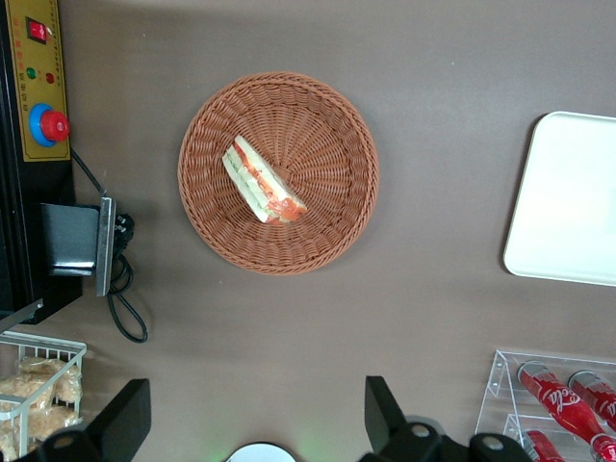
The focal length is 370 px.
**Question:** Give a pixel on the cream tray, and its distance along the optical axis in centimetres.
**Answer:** x=568, y=192, 60.0 cm

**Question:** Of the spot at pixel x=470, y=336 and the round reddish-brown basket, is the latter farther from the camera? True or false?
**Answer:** false

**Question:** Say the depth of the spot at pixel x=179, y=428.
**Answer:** 70.6 cm

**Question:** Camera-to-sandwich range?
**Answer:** 49.9 cm

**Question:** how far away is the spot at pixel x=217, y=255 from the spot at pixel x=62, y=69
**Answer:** 35.5 cm

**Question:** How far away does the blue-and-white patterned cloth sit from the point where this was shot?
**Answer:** not in frame

